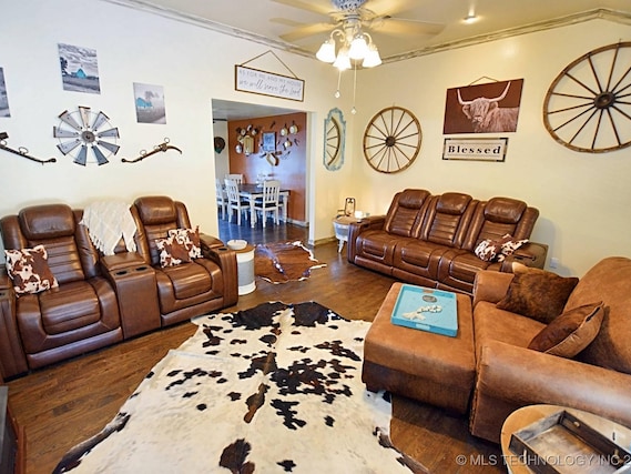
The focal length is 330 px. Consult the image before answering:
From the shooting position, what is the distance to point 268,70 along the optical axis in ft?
14.1

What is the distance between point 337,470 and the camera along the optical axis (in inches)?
63.9

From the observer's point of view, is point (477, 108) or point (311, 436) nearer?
point (311, 436)

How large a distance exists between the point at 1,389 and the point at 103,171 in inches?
92.5

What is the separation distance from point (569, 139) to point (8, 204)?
218 inches

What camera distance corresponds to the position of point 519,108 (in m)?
3.93

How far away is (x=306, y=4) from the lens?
109 inches

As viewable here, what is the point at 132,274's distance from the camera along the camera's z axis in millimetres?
2625

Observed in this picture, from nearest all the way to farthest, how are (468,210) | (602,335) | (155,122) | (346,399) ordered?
(602,335) → (346,399) → (155,122) → (468,210)

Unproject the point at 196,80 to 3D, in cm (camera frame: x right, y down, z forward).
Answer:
(-136, -179, 367)

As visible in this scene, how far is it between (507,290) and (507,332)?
0.52 m

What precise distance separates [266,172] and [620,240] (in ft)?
20.8

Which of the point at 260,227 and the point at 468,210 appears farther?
the point at 260,227

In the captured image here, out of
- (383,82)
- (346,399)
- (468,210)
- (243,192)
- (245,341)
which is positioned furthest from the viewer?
(243,192)

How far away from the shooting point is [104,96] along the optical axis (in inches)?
121

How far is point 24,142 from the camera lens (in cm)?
273

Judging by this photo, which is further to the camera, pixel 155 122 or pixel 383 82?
pixel 383 82

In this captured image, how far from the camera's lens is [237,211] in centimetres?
716

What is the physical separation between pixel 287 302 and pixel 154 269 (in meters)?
1.35

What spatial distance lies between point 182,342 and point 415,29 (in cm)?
340

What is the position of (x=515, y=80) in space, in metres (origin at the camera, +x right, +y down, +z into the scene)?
(2.32, -1.82, 3.92)

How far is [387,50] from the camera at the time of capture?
4592 millimetres

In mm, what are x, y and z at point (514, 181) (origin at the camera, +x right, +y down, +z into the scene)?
(2422, -680, 4116)
